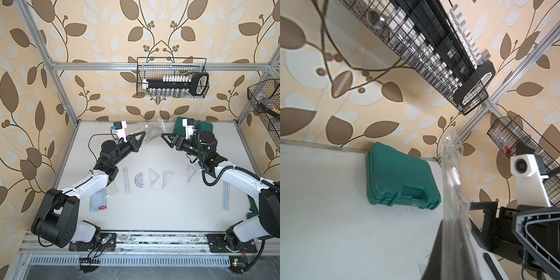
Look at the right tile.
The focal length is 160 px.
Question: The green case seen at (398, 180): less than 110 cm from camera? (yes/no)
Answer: yes

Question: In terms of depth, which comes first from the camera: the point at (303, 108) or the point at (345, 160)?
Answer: That would be the point at (303, 108).

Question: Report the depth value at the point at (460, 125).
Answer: About 81.0 cm from the camera.

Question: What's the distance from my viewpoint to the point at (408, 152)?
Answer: Roughly 74.8 cm.

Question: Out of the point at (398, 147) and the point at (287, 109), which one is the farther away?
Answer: The point at (398, 147) is deeper.

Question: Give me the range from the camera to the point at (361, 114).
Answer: Roughly 50.9 cm.

